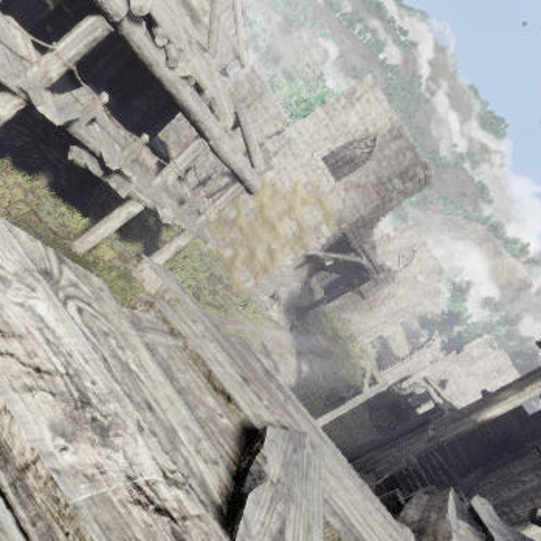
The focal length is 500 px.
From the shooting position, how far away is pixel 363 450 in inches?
903

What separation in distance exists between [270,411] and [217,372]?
56 centimetres

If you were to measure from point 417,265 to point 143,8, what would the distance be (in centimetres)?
4060

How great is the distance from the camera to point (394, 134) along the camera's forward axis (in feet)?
81.1

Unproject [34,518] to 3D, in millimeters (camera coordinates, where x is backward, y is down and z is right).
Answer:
(-1258, 622, -578)

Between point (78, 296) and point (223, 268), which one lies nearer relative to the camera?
point (78, 296)

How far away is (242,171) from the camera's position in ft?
49.4

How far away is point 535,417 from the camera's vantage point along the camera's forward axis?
20.4 metres

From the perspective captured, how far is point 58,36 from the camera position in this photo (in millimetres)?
12169

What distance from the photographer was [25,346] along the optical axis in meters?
1.64

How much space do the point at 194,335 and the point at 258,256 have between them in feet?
73.5

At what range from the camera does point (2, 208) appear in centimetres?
1240

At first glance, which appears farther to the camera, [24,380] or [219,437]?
[219,437]

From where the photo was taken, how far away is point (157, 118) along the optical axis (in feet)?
49.2

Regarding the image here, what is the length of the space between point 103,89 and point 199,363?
1374 cm

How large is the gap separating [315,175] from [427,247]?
82.6 feet

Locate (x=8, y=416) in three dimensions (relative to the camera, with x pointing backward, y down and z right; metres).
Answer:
(-1.38, 0.39, -0.69)

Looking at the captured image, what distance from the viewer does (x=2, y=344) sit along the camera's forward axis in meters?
1.58

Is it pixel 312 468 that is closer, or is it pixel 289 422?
pixel 312 468

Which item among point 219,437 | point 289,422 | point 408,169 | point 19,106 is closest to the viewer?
point 219,437

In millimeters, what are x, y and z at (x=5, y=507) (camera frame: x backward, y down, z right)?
(-1223, 574, -627)

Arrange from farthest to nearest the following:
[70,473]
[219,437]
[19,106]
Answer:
1. [19,106]
2. [219,437]
3. [70,473]

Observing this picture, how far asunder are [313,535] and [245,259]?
932 inches
